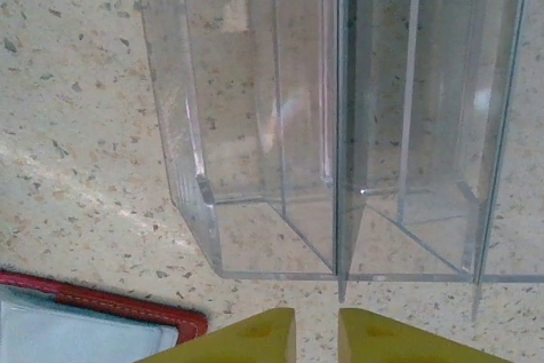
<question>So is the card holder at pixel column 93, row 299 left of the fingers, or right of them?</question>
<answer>Left.</answer>
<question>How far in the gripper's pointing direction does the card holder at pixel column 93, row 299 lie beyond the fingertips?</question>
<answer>Around 0.060 meters.</answer>
